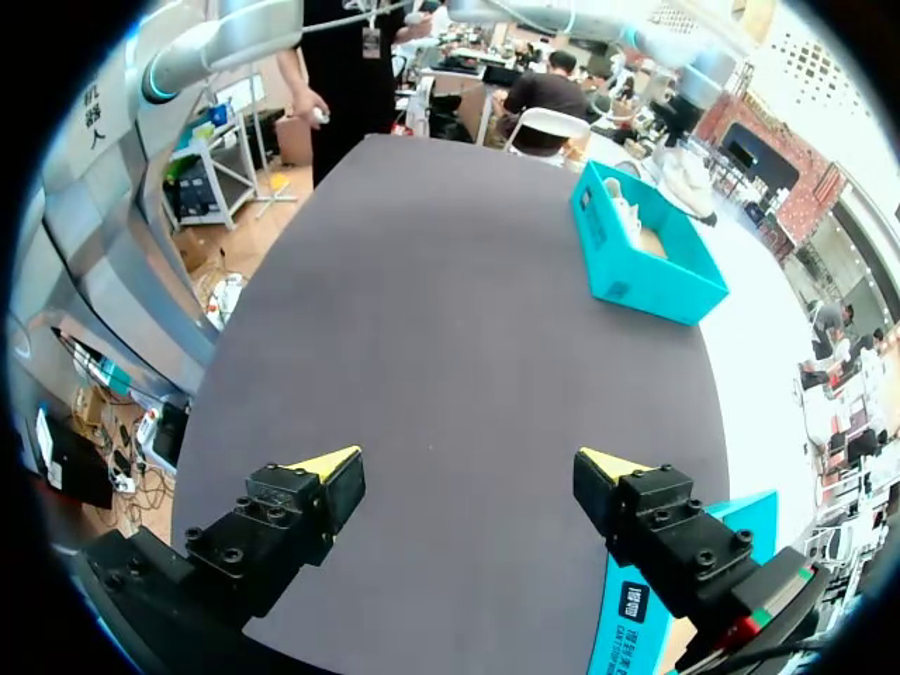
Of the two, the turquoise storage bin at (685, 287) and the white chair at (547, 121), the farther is the white chair.
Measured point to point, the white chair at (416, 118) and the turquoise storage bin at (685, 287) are 205.7 centimetres apart.
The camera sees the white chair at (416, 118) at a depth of 162.4 centimetres.
